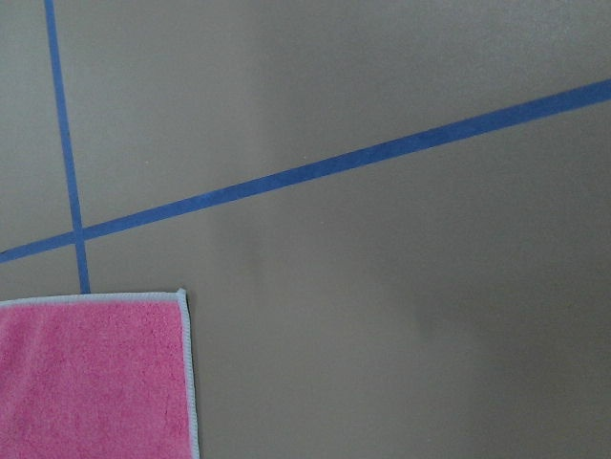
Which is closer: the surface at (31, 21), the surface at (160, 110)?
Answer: the surface at (160, 110)
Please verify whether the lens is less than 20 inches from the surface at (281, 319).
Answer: yes
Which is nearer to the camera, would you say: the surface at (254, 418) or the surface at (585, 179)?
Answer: the surface at (585, 179)
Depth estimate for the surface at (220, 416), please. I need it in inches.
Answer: ~11.8 inches
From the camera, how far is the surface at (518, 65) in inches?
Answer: ~9.2 inches
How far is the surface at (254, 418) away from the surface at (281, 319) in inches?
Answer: ~2.7 inches
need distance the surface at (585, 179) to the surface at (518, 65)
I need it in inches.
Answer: ~2.7 inches
